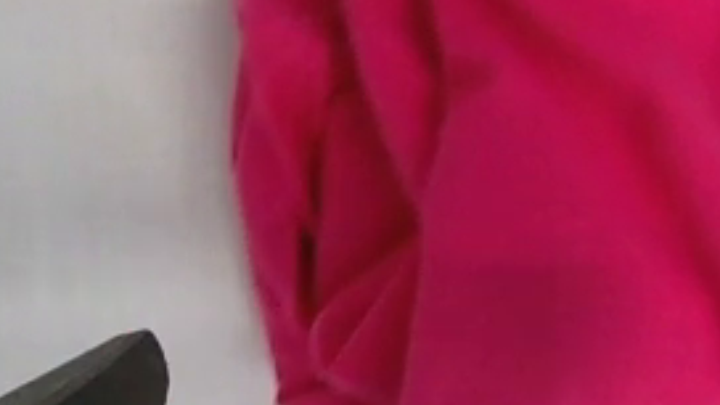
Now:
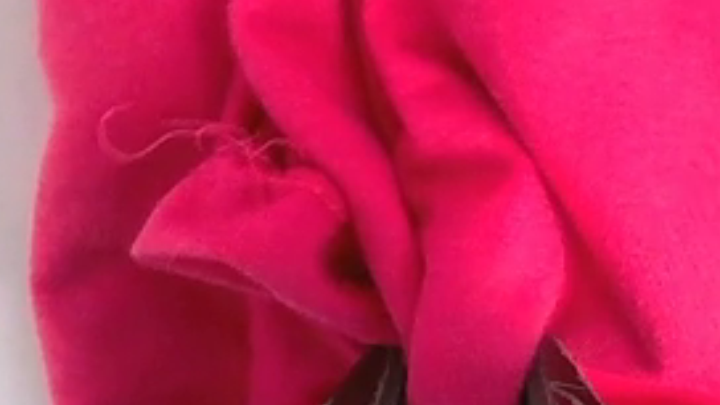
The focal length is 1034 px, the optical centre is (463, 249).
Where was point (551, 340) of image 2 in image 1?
moved
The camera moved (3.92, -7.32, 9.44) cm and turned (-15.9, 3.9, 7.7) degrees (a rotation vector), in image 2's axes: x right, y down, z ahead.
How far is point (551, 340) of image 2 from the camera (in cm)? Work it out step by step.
Same point in image 1: it moved, so can't triangulate
Depth by eye: about 13.6 cm
